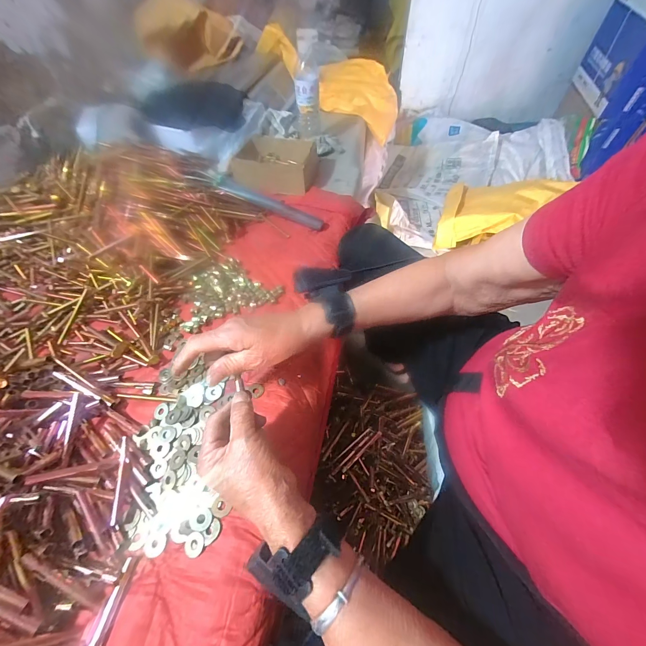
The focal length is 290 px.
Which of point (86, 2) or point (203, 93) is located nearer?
point (203, 93)

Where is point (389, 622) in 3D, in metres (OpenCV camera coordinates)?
(0.048, 0.214, 0.205)

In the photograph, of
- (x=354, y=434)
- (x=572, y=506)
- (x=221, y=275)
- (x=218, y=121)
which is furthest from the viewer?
(x=218, y=121)

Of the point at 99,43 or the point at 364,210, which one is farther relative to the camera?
the point at 99,43

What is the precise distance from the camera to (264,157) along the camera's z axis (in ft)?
2.499

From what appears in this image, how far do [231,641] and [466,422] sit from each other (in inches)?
12.41

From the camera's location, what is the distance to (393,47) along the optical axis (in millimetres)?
1882

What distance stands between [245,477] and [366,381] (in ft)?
2.148

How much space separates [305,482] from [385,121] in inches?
45.95

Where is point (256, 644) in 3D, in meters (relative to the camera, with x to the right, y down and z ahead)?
(-0.059, 0.288, 0.257)

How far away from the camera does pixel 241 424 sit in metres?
0.266

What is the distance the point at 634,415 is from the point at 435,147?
1.688 m

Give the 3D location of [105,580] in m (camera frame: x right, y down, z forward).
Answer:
(-0.209, 0.247, 0.276)

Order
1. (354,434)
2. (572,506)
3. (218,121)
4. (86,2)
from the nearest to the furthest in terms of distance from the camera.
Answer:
(572,506), (354,434), (218,121), (86,2)

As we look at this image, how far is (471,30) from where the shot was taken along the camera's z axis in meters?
1.315

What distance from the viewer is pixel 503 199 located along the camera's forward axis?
3.548 ft

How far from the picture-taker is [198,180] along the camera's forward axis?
1.883 feet

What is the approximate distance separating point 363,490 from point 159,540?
0.346 metres

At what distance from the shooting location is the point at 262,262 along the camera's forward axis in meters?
0.559

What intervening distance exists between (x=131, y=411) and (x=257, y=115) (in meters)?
0.751

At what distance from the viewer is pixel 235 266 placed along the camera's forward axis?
21.72 inches

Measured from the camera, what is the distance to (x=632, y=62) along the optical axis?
109.8 centimetres

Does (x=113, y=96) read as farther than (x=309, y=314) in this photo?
Yes
